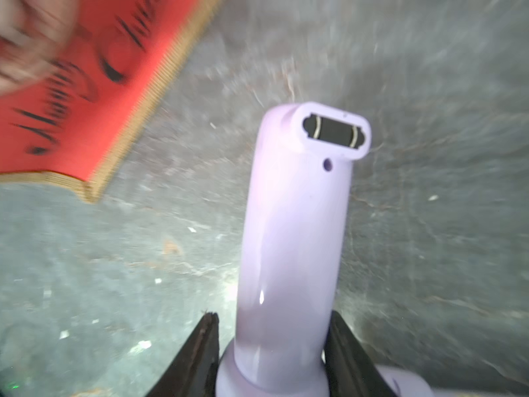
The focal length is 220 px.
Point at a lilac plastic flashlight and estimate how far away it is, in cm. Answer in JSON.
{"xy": [314, 138], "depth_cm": 6.4}
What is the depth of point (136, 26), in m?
0.140
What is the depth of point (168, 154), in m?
0.170
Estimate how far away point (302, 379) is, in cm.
7.2
